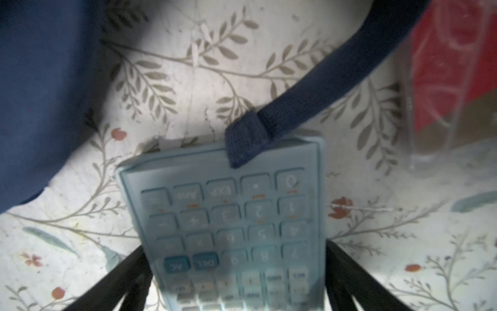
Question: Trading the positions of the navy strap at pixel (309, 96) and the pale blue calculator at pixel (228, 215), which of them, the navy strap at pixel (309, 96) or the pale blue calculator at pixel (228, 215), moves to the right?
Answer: The pale blue calculator

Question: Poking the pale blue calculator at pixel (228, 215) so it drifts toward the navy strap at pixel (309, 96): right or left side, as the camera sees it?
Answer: Left

